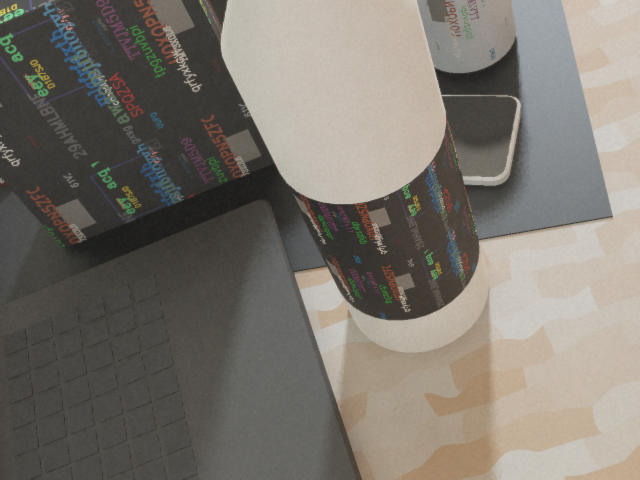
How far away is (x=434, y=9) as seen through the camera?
2.139ft

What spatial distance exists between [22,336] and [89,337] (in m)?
0.051

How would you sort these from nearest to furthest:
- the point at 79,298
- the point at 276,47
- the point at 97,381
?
the point at 276,47 < the point at 97,381 < the point at 79,298

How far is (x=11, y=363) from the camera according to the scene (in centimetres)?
65.5

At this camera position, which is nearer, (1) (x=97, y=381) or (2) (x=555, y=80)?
(1) (x=97, y=381)

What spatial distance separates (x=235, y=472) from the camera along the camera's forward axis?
56.8 centimetres

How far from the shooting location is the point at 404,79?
423mm

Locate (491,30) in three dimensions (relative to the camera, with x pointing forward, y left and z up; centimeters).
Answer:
(67.0, -11.6, 14.2)

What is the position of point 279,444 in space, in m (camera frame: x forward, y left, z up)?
(0.570, 0.023, -0.118)

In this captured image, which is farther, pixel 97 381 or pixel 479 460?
pixel 97 381

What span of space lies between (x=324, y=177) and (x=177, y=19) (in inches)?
7.43

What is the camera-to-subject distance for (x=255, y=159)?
0.697 meters

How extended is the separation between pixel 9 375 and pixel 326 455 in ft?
0.750

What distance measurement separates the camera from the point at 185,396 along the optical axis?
1.986ft

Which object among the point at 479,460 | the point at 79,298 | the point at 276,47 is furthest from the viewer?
the point at 79,298

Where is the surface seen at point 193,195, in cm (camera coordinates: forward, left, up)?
(70.9, 9.0, 3.2)

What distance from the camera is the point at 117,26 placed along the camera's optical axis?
581 mm

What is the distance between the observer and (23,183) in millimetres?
656

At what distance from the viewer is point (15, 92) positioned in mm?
598

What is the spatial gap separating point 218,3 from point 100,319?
304 mm

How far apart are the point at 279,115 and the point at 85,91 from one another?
9.00 inches

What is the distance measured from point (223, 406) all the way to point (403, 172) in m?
0.211

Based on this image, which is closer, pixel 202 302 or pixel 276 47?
pixel 276 47
